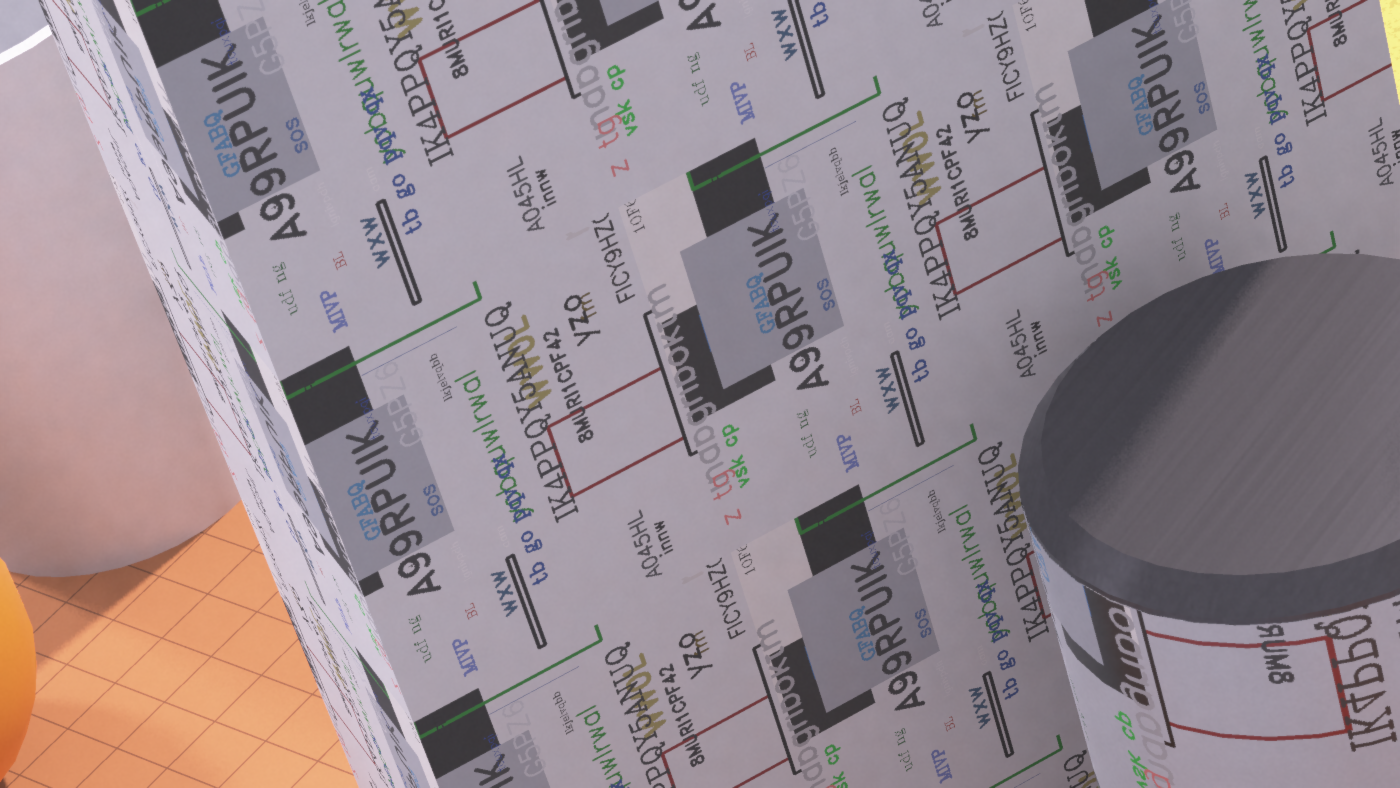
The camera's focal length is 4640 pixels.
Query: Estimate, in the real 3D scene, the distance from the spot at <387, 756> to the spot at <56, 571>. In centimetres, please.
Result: 17.6
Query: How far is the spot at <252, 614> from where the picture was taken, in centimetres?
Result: 81.8
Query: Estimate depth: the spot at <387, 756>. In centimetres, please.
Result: 68.0
